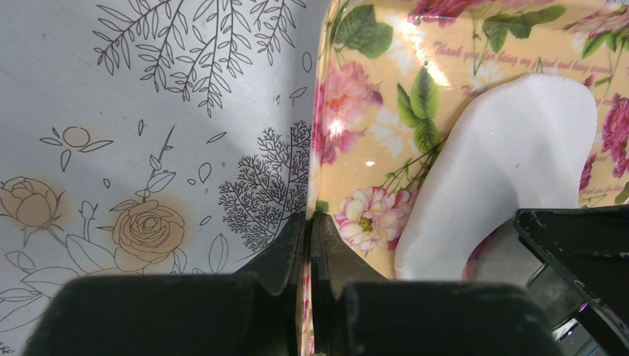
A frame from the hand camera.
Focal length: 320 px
To find the smooth white dough seen at <507, 167> in a copy of this photo flipped top-to-bottom, should you look on the left or right?
a. right b. left

a

Is a small leftward camera yaw a good way to centre the smooth white dough seen at <507, 167>?
a. no b. yes

a

Suppose the planner flips the frame vertically. Which side, right or left, holds the floral board seen at <415, 55>?
a. left b. right

b

